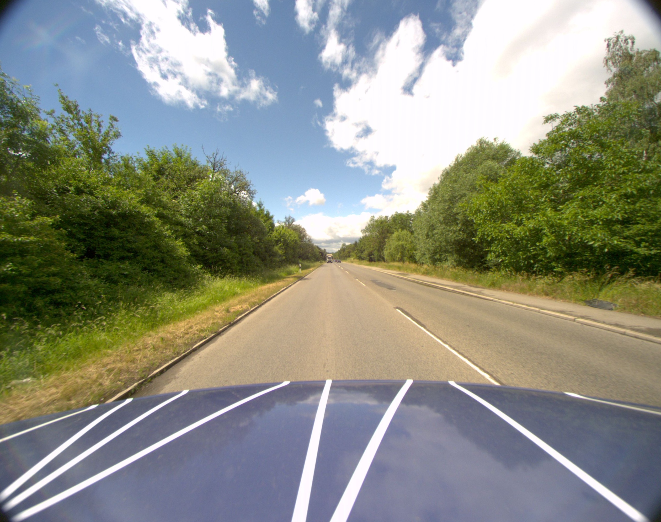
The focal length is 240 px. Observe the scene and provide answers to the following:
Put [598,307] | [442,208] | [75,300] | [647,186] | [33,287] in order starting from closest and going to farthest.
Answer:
[33,287] < [75,300] < [598,307] < [647,186] < [442,208]

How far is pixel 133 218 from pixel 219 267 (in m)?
6.55

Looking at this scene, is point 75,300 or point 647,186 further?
point 647,186

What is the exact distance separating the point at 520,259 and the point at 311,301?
10.4m

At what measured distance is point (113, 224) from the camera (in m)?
8.40

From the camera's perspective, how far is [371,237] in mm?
64315

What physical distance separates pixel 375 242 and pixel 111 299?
183 ft

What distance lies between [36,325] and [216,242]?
447 inches

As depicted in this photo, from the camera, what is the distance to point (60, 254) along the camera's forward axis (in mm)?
6332

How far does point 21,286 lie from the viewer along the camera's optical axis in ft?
14.7

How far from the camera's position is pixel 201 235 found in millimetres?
16416

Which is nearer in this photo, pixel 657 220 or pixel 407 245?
pixel 657 220

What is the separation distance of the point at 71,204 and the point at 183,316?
513cm

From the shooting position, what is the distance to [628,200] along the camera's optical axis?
10.1 meters

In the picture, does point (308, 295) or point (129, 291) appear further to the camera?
point (308, 295)

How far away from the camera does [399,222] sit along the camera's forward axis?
57396 millimetres

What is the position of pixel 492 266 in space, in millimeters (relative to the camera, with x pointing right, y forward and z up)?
(11296, 16691, -391)

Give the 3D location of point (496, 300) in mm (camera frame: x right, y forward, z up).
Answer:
(6606, 9512, -1579)

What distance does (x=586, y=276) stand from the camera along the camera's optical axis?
9.03m

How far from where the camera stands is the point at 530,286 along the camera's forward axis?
10107 mm

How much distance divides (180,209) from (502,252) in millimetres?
20086

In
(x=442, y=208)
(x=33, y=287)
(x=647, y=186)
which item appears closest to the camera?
(x=33, y=287)

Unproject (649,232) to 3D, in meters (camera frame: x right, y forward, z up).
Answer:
(9.93, 7.48, 0.89)
